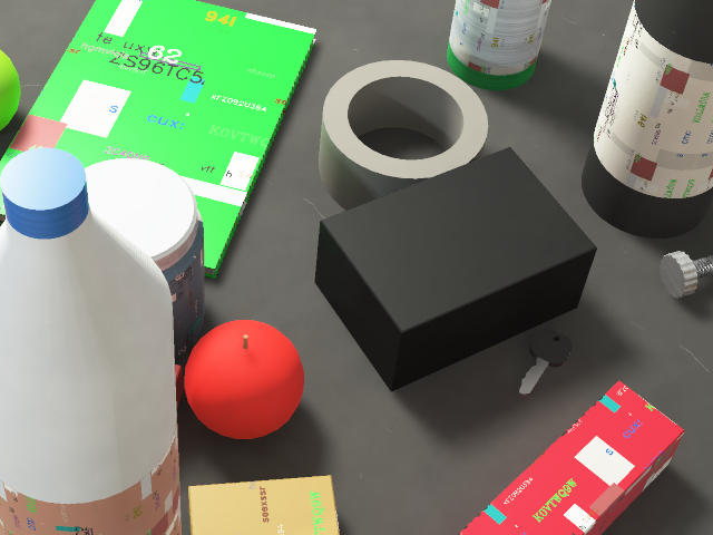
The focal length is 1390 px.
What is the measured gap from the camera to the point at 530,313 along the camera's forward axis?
2.772 feet

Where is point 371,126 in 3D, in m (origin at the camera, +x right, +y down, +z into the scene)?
(0.010, -0.097, 0.955)

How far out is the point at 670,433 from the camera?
776 millimetres

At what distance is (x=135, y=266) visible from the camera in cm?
53.9

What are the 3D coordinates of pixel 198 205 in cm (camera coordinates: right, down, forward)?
(-10.1, -4.0, 88.9)

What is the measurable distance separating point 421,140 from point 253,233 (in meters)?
0.14

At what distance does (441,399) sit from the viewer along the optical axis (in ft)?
2.70

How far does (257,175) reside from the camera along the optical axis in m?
0.92

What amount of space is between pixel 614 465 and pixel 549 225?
15.5cm

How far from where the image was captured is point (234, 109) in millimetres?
946

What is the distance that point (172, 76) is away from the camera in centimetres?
96.1

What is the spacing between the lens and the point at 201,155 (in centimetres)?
91.7

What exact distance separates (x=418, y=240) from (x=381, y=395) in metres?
0.09

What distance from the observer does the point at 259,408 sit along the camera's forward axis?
2.476ft

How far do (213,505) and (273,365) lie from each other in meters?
0.08

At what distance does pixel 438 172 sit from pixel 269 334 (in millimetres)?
173

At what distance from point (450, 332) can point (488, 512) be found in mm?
118

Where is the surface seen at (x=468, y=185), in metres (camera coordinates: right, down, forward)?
(0.069, -0.050, 0.850)
